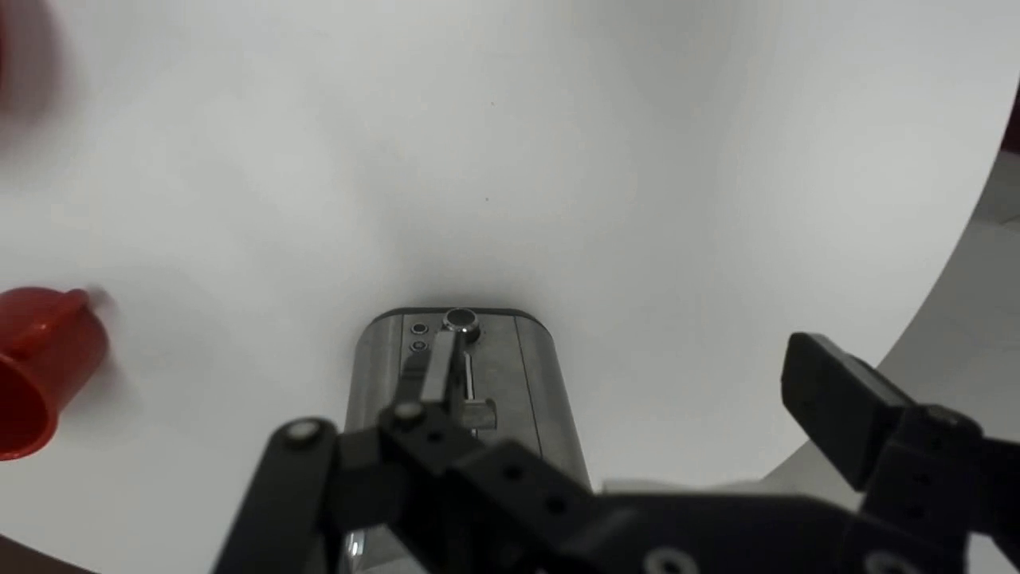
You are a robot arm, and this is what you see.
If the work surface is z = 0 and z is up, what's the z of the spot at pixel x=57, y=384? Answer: It's 7.0 centimeters up.
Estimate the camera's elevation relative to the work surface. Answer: The camera is at 38.5 centimeters.
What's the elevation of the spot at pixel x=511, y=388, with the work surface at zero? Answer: Its height is 10.5 centimeters.
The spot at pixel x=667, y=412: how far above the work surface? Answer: It's 0.0 centimeters up.
